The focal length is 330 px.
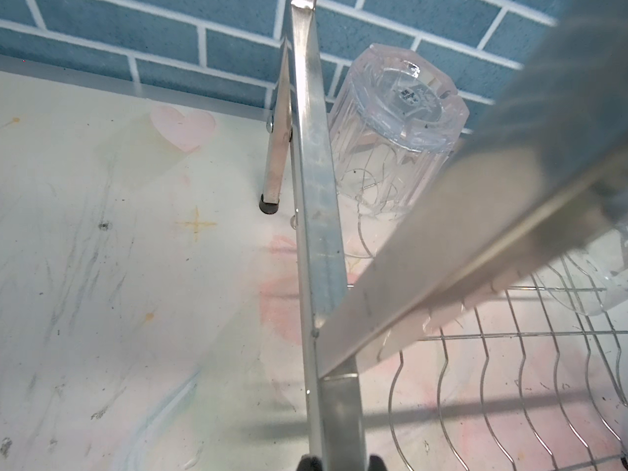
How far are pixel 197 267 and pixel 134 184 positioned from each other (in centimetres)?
8.2

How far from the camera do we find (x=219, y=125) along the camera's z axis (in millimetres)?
328

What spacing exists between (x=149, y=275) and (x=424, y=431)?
0.23 meters

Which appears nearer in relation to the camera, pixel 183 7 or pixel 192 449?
pixel 192 449

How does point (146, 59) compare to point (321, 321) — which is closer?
point (321, 321)

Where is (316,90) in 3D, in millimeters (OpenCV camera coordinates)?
(2, -48, 130)

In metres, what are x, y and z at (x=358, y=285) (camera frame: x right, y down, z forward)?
(0.009, 0.010, 0.067)

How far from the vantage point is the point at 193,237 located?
26.5cm

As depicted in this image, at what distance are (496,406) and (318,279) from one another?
9.68 inches

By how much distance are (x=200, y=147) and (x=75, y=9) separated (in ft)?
0.43

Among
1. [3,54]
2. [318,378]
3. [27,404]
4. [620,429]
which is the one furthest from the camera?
[3,54]

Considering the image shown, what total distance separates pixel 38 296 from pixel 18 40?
224mm

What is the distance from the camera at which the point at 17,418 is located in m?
0.19

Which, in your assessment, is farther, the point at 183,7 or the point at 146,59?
the point at 146,59

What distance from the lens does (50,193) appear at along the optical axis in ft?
0.85

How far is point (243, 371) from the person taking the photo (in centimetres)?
22.3

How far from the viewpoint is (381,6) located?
303mm

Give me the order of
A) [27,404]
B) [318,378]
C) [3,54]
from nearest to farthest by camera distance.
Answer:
[318,378], [27,404], [3,54]

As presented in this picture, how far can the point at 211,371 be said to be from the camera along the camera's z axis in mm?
219

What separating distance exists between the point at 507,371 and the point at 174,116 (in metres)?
0.36

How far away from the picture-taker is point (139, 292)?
9.28 inches

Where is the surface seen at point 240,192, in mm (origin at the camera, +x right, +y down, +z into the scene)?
(-62, -31, 296)

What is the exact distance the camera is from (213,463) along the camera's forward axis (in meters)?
0.19
